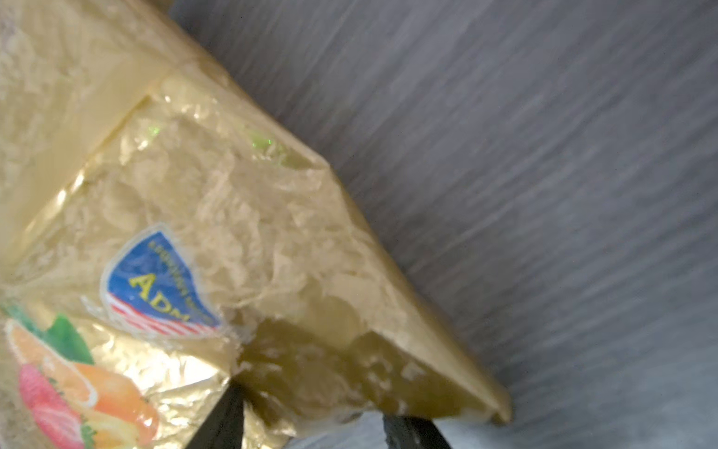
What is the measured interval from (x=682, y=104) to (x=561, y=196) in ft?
0.082

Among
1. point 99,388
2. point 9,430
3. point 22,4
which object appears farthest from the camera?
point 9,430

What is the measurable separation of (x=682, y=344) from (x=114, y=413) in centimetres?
14.4

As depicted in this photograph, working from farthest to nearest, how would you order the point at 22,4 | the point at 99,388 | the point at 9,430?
the point at 9,430 → the point at 99,388 → the point at 22,4

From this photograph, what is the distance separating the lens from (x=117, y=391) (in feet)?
0.268

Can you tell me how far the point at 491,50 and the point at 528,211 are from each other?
0.039 m

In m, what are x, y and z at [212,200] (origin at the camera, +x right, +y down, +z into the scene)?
(-0.032, -0.005, 0.065)

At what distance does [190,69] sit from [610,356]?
112 mm

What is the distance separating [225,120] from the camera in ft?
0.207

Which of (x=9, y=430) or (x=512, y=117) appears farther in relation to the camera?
(x=9, y=430)

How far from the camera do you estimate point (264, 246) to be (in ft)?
0.218

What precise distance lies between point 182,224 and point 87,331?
0.147ft

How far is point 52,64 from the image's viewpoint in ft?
0.202

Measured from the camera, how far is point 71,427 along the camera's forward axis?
9.5 cm

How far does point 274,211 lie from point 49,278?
0.065 meters

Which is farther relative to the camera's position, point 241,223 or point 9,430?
point 9,430

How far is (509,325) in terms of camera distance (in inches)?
3.53

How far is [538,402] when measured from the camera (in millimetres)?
90

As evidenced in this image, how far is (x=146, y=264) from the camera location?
6.7 centimetres

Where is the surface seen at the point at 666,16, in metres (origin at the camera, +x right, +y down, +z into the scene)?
(0.060, -0.039, 0.071)

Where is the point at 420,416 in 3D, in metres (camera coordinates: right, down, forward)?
(0.013, 0.041, 0.075)

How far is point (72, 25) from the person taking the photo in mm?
59

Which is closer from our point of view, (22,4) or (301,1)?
(22,4)
